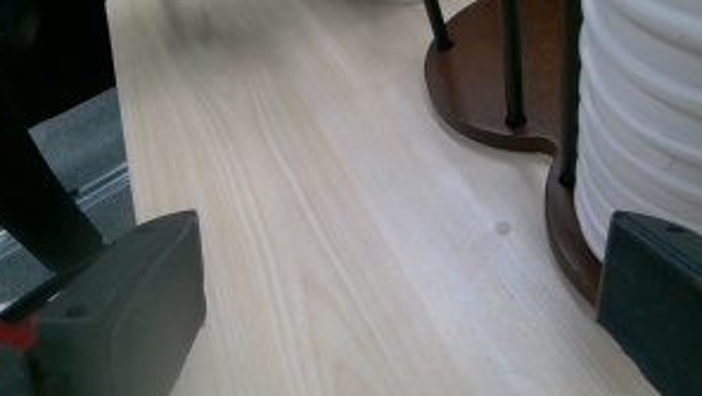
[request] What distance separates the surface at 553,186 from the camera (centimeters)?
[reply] 19.5 centimeters.
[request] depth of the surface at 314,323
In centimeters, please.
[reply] 20.5 centimeters.
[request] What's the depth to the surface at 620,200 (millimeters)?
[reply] 142 millimeters.
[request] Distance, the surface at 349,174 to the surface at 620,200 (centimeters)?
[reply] 12.8 centimeters.
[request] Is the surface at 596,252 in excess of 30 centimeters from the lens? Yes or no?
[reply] No.
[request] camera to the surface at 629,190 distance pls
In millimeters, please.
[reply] 134 millimeters.
